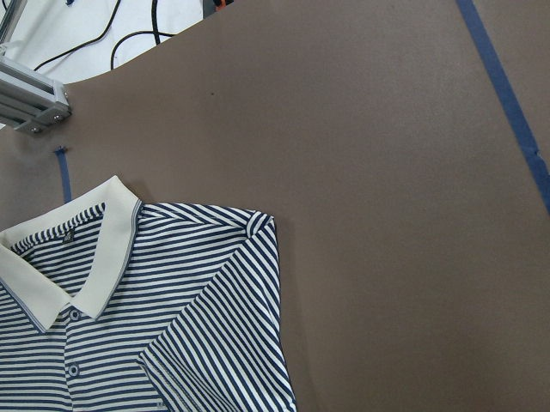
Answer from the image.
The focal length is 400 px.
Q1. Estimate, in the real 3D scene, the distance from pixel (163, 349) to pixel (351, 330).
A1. 16.3 cm.

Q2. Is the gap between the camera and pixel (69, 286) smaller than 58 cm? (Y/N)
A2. Y.

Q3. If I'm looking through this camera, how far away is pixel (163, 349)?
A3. 34.0 cm.

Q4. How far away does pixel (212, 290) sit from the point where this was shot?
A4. 33.1 cm.

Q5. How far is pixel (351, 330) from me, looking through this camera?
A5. 29.1 cm.

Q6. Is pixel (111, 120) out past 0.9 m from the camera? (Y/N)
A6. N.

